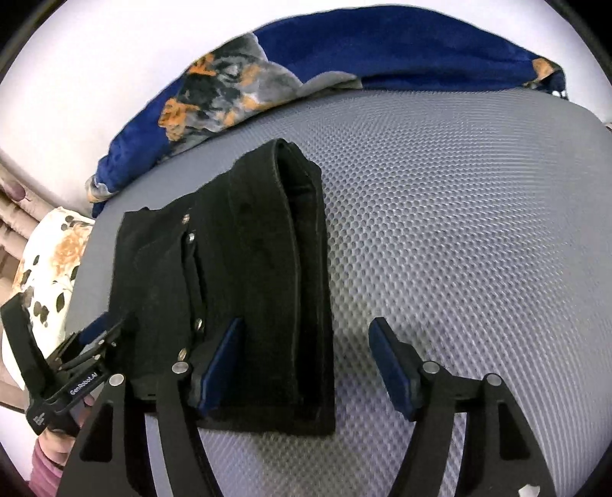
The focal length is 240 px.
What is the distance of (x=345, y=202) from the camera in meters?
0.177

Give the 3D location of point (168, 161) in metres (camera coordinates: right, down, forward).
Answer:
(-0.246, -0.177, 0.347)

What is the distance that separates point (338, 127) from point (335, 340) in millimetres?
203

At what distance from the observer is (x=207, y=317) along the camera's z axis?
14.0cm

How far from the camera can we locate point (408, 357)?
0.262 ft

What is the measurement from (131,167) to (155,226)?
0.261m

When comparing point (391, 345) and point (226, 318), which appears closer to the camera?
point (391, 345)

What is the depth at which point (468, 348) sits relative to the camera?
10.6 cm

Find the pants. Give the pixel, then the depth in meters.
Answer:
(237, 268), 0.134 meters

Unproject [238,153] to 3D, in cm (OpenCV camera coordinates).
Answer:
(-8.2, -12.9, 26.1)

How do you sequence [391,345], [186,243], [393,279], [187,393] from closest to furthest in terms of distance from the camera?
[187,393] → [391,345] → [393,279] → [186,243]

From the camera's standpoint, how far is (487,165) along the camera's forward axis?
0.142m

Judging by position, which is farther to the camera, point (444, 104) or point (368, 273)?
point (444, 104)

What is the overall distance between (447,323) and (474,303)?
22 millimetres

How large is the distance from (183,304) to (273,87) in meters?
0.251

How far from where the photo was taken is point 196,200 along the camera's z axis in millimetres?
172

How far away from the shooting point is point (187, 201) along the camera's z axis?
0.190 meters

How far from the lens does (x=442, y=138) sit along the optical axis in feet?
0.547
